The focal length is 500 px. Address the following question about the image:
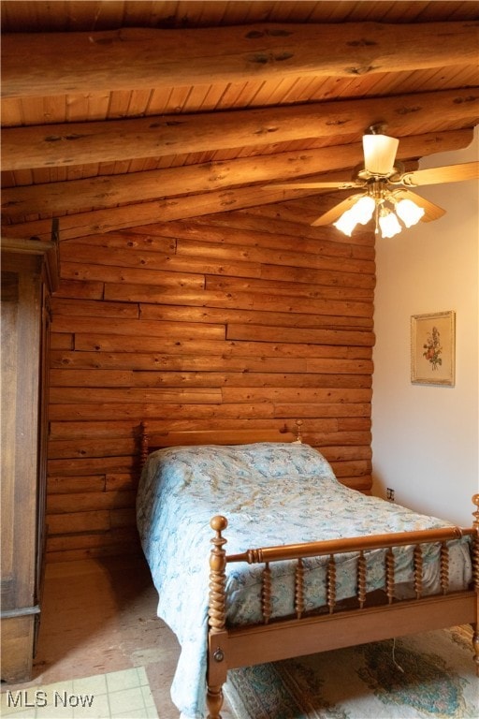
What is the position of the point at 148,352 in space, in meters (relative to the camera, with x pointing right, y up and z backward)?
(-0.81, 0.06, -4.40)

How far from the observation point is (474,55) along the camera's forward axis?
244cm

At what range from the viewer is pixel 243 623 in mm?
2221

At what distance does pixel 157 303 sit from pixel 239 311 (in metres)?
0.79

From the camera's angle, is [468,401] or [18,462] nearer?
[18,462]

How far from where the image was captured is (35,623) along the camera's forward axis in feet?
8.63

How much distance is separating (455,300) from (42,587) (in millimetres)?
3923

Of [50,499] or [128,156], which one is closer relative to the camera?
[128,156]

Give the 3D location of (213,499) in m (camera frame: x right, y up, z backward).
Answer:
(-0.17, -0.93, -3.31)

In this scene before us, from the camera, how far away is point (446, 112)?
3199 mm

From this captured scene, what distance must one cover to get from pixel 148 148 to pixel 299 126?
917mm

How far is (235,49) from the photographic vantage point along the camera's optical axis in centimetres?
200

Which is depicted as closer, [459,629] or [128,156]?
[128,156]

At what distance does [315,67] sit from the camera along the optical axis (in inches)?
85.3

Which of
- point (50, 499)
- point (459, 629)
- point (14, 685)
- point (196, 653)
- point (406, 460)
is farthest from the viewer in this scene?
point (406, 460)

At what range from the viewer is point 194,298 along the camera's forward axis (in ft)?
14.9

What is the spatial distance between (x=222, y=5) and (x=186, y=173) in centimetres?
143

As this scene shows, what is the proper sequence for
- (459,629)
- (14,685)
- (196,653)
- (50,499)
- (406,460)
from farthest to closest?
(406,460), (50,499), (459,629), (14,685), (196,653)

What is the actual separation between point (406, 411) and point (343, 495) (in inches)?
62.4

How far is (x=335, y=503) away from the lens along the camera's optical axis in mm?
3352

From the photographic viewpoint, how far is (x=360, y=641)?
2.42 metres

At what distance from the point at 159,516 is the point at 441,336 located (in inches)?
111

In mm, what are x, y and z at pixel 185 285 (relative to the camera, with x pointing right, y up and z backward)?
(-489, 677, -4527)
